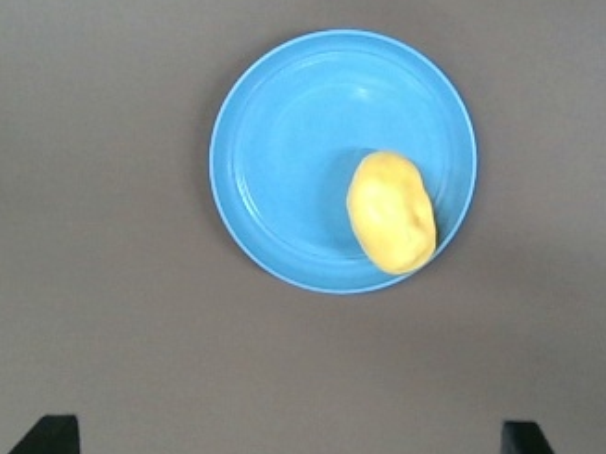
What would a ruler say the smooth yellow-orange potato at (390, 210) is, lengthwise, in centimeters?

9.0 centimeters.

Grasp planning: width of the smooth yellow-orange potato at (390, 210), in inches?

2.4 inches.

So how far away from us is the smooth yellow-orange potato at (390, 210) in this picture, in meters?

0.506 meters.

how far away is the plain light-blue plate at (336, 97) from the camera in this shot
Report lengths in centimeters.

54.2 centimeters.

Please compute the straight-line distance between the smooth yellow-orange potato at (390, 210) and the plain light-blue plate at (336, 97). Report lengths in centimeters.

9.9 centimeters.

